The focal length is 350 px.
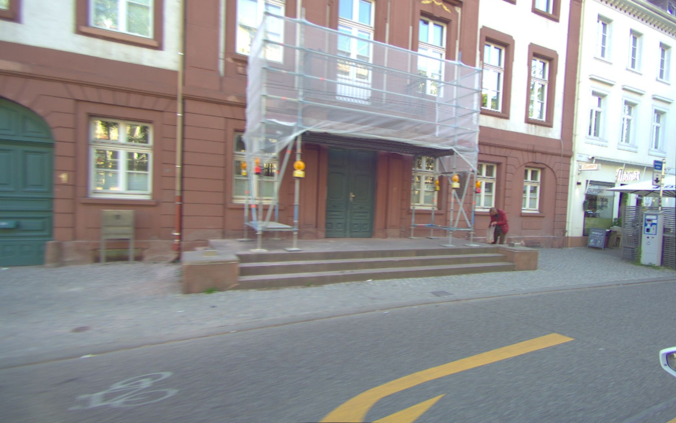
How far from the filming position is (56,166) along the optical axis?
696cm

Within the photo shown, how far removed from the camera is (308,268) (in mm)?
6721

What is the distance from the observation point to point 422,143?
846cm

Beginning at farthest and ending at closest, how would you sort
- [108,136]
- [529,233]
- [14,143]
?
[529,233] > [108,136] > [14,143]

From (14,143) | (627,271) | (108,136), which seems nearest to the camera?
(14,143)

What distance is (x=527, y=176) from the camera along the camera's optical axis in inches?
532

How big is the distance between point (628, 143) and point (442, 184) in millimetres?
11371

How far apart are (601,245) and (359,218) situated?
438 inches

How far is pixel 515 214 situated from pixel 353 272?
8904mm

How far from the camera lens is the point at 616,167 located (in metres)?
15.6

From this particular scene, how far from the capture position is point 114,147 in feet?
25.0

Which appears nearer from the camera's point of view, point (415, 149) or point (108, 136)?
point (108, 136)

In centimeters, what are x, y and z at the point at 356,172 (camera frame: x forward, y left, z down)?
(987, -46, -113)

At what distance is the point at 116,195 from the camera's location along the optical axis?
7.63m

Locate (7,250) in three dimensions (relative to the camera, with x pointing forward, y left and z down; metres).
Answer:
(6.89, 6.61, 0.69)

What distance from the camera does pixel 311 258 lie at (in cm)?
706

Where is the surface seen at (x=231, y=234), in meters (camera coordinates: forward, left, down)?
(8.36, 2.62, 0.48)

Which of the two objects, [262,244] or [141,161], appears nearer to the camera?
[262,244]

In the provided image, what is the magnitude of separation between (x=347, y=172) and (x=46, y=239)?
686 centimetres

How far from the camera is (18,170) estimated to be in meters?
6.90

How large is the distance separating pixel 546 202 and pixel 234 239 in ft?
39.7

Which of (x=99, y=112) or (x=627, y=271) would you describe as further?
(x=627, y=271)

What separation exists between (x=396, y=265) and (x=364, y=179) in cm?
322
